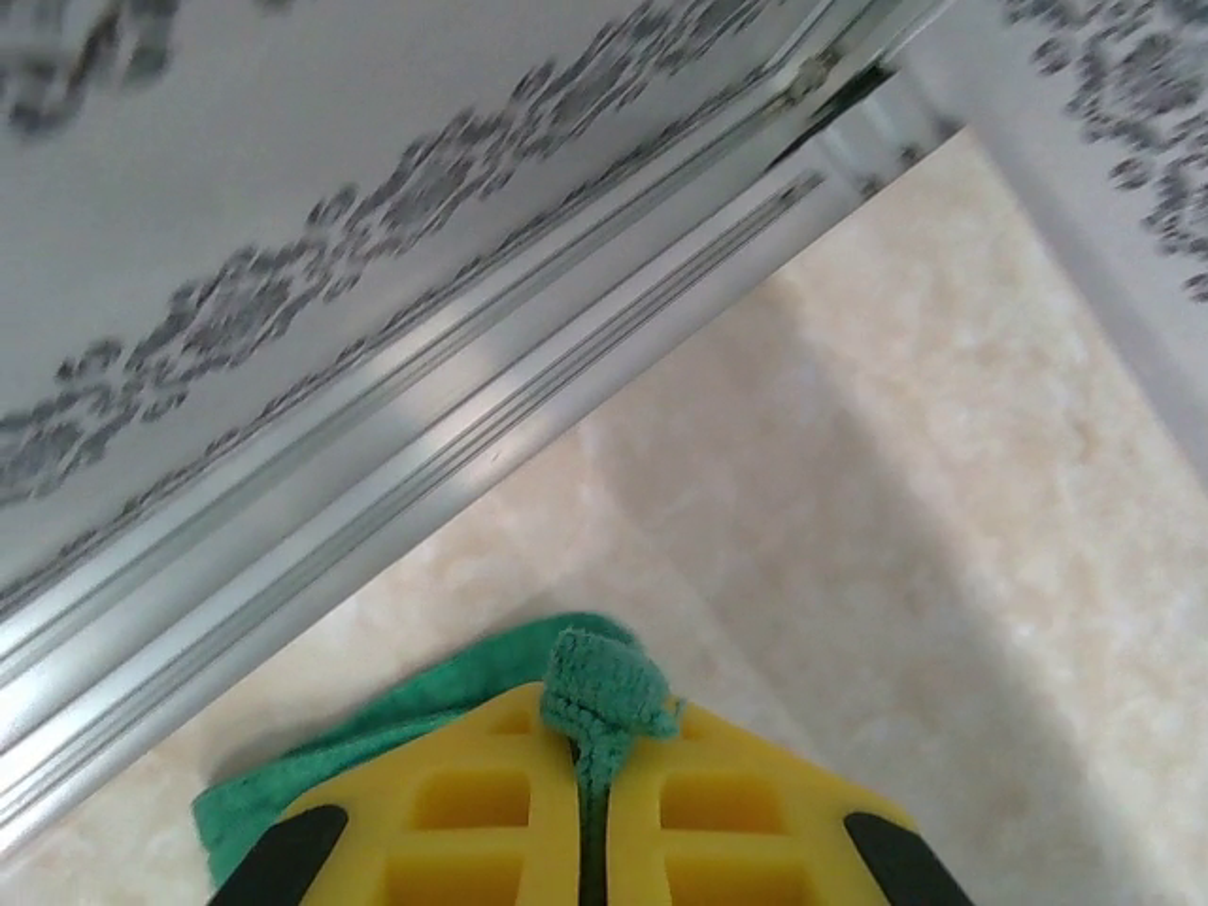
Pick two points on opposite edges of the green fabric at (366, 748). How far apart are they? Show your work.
Physical size ~ 14.3 cm
Endpoints: (203, 842), (597, 615)
Apparent size = sqrt((597 - 203)**2 + (842 - 615)**2) = 455 px
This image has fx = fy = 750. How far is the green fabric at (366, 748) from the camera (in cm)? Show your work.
Depth = focal length * physical size / apparent size = 750 * 14.3 / 455 = 23.6 cm
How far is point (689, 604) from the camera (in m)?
0.284
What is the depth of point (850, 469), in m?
0.309
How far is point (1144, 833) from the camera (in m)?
0.331
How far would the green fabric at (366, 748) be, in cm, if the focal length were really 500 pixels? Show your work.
Depth = focal length * physical size / apparent size = 500 * 14.3 / 455 = 15.7 cm
